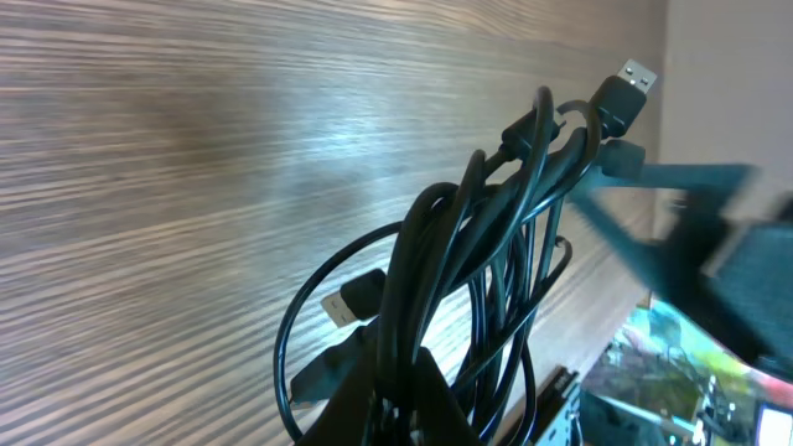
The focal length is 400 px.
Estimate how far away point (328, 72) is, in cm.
19.1
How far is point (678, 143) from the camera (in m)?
0.66
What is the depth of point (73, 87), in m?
0.12
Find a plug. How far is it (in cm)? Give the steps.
Position in the image: (617, 100)
Edges: (600, 86), (638, 112)
Size in the image = sqrt((638 - 600)^2 + (112 - 86)^2) = 46 px
Actual size: about 1.4 cm
Distance from the camera = focal length * actual size / size in the image = 400 * 1.4 / 46 = 12.2 cm
